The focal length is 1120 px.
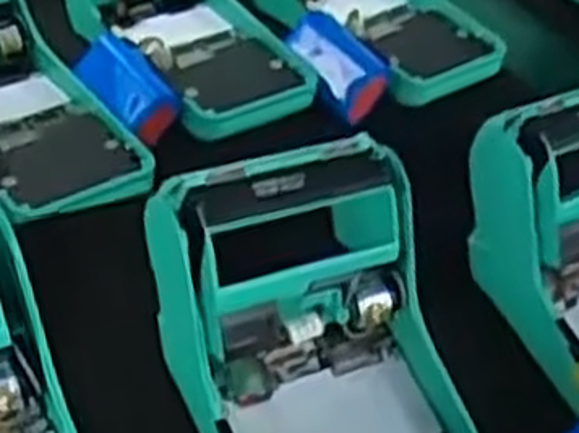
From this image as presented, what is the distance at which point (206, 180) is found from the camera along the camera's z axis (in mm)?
320

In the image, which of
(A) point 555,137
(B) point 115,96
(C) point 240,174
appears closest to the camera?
(C) point 240,174

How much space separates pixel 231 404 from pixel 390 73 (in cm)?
29.3

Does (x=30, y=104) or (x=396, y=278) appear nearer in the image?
(x=396, y=278)

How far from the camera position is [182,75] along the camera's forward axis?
0.597 meters

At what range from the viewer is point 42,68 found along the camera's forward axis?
23.22 inches

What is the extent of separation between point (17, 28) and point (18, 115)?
50 mm

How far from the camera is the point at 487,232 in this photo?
38.2 cm

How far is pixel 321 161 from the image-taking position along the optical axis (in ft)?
1.082

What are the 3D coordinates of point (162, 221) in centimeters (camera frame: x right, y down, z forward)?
(-3.6, 0.2, 32.3)

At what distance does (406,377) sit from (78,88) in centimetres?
28.5

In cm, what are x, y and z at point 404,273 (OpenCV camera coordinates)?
(3.6, 1.8, 35.0)

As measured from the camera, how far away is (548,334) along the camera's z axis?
1.214 feet

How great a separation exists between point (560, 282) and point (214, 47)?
283 millimetres

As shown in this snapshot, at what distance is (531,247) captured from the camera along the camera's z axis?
1.213 feet

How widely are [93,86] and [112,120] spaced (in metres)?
0.028

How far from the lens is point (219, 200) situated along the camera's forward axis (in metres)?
0.316

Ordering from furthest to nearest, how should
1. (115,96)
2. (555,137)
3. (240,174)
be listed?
(115,96), (555,137), (240,174)

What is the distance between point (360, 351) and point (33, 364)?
0.107 metres

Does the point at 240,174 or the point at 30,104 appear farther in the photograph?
the point at 30,104

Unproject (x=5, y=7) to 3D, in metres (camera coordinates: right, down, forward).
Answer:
(-0.145, -0.106, 0.585)

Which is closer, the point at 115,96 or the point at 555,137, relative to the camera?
the point at 555,137

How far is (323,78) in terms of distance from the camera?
1.943 ft
